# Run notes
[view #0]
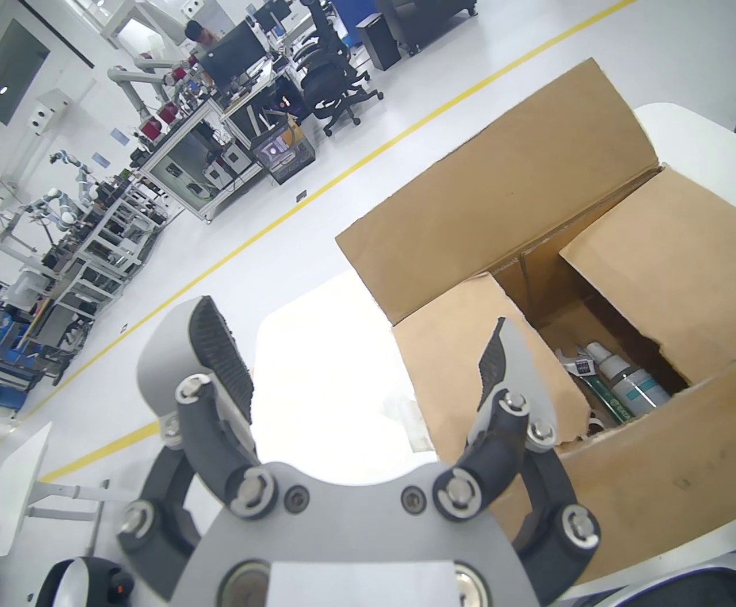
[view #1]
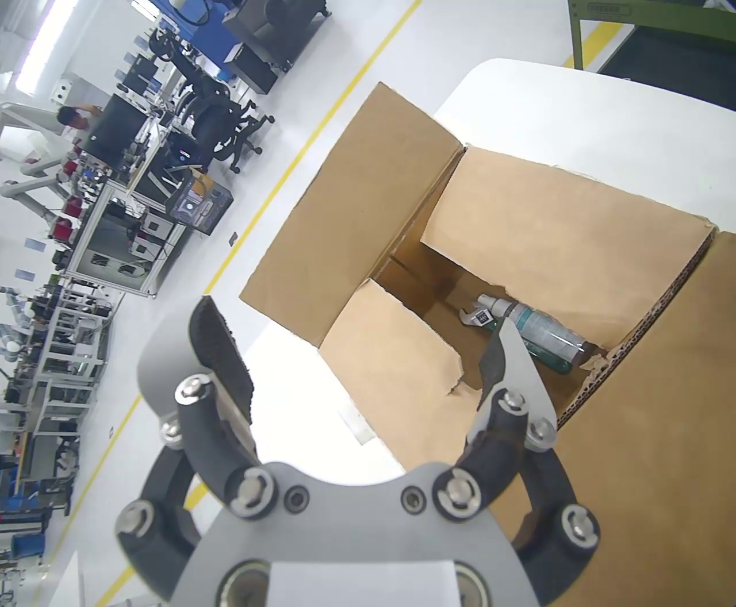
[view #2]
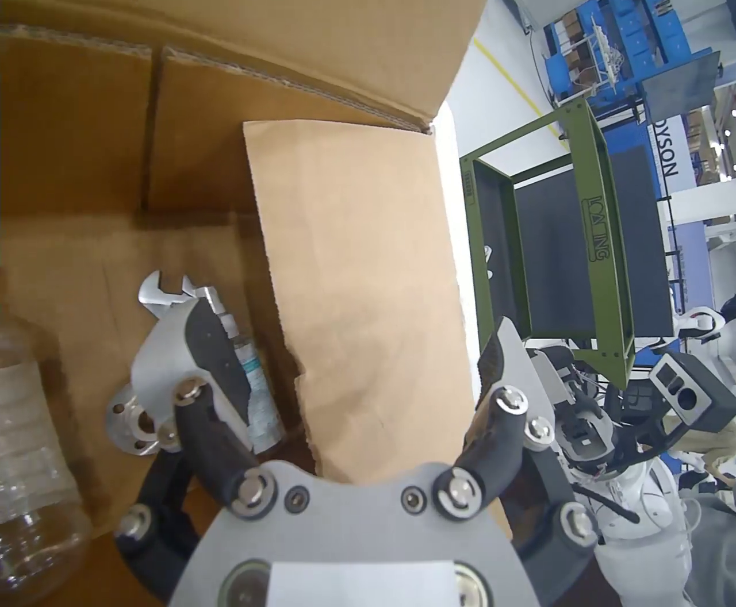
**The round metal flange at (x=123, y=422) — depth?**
It's roughly 0.2 metres from the lens.

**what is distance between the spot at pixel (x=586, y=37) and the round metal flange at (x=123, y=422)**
roughly 6.0 metres

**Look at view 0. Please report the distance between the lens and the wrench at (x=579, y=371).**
Estimated at 0.3 metres.

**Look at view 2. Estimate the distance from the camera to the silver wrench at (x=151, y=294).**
Depth: 0.2 metres.

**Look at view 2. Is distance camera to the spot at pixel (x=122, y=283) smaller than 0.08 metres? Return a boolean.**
false

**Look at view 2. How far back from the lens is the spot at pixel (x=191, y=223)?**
Looks like 0.2 metres.

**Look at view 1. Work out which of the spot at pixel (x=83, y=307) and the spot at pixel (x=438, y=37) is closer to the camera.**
I'd say the spot at pixel (x=438, y=37).

